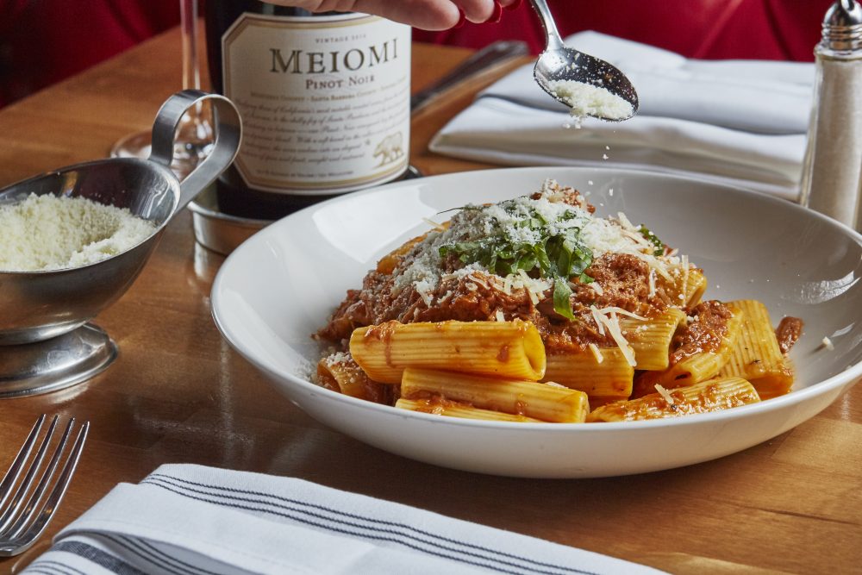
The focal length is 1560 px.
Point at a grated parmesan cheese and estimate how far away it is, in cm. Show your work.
Position in the image: (590, 101)
Edge pixels: (547, 87), (633, 113)
Apparent size = √((633 - 547)² + (113 - 87)²) = 90 px
True size ≈ 3.4 cm
Distance from the camera = focal length · true size / apparent size = 1560 · 3.4 / 90 = 58.9 cm
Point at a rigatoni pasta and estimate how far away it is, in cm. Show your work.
Position in the image: (546, 321)
Edge pixels: (336, 311), (774, 335)
Apparent size = √((774 - 336)² + (335 - 311)²) = 439 px
True size ≈ 14.9 cm
Distance from the camera = focal length · true size / apparent size = 1560 · 14.9 / 439 = 52.9 cm
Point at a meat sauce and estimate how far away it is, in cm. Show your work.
Position in the image: (509, 303)
Edge pixels: (335, 310), (669, 297)
Apparent size = √((669 - 335)² + (310 - 297)²) = 334 px
True size ≈ 11.4 cm
Distance from the camera = focal length · true size / apparent size = 1560 · 11.4 / 334 = 53.2 cm
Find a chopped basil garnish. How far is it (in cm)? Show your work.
Position in the image: (533, 254)
Edge pixels: (443, 246), (588, 265)
Apparent size = √((588 - 443)² + (265 - 246)²) = 146 px
True size ≈ 5.0 cm
Distance from the camera = focal length · true size / apparent size = 1560 · 5.0 / 146 = 53.4 cm
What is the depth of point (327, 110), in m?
0.646
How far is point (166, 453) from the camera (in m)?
0.514
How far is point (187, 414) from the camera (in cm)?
53.8
